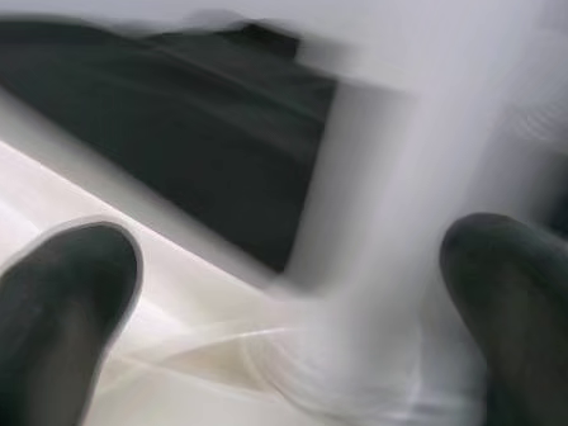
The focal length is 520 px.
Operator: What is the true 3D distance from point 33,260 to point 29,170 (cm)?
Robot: 13.6
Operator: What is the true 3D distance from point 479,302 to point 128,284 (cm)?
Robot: 6.3
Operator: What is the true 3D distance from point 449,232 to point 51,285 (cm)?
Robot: 7.4
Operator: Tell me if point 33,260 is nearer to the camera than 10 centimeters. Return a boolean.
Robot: True
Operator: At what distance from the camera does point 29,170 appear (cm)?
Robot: 19.2
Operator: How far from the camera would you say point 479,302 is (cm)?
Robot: 9.1
